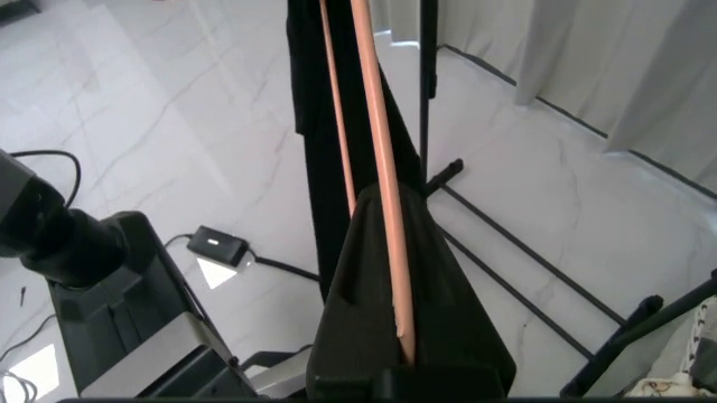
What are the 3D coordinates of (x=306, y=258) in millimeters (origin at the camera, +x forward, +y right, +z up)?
(1260, -171, -195)

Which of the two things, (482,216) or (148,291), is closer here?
(148,291)

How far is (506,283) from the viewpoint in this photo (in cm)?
111.4

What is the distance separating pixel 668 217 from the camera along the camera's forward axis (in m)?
1.160

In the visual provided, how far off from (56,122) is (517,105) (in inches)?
92.34

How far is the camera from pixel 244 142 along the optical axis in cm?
162.5

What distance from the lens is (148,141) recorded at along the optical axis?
1.733 meters

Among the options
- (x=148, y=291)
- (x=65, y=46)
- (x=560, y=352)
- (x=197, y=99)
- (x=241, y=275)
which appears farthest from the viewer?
(x=65, y=46)

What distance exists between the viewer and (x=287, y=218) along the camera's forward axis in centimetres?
136.4

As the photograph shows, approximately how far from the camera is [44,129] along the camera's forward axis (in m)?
1.934

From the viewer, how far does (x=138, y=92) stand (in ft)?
6.496

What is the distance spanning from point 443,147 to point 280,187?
0.673 meters

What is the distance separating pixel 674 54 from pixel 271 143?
1.421m

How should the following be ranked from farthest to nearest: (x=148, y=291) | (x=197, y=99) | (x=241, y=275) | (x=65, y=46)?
(x=65, y=46)
(x=197, y=99)
(x=241, y=275)
(x=148, y=291)

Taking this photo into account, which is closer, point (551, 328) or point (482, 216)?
point (551, 328)

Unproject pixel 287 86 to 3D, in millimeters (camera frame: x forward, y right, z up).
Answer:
(1798, -339, 571)

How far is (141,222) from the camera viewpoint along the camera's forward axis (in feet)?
1.724

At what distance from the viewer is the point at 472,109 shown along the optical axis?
156.7 cm

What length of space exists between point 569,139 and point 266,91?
4.509 feet

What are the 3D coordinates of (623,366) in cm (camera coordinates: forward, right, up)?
(94.4, 70.6, -43.5)

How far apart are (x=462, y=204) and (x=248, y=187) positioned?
840 millimetres

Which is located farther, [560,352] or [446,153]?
[446,153]

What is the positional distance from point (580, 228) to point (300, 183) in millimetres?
1007
